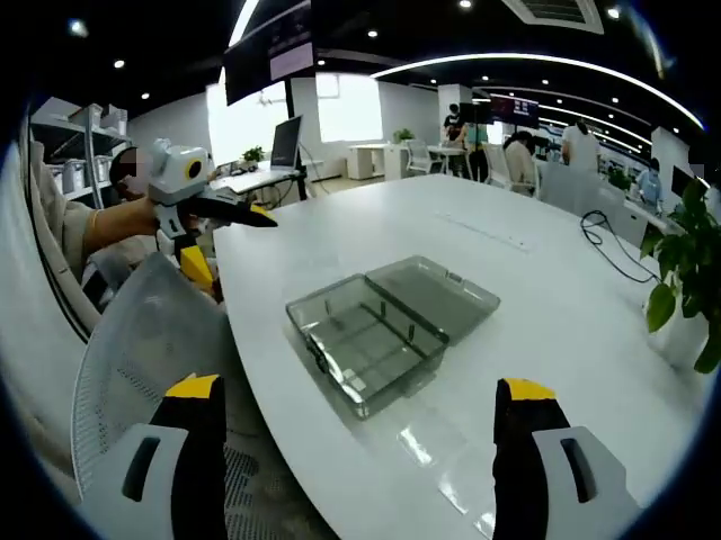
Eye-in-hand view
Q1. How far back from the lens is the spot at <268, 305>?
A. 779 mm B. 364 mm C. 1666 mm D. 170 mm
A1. B.

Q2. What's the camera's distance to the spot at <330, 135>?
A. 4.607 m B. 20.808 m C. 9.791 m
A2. A.

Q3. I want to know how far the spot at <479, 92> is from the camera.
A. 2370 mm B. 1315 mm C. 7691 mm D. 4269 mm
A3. D.

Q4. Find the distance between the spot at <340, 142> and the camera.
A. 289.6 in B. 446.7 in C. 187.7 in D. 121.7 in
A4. C.

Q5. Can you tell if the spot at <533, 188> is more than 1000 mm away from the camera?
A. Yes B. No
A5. A.

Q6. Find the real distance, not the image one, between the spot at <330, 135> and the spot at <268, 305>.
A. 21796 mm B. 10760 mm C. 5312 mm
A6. C.

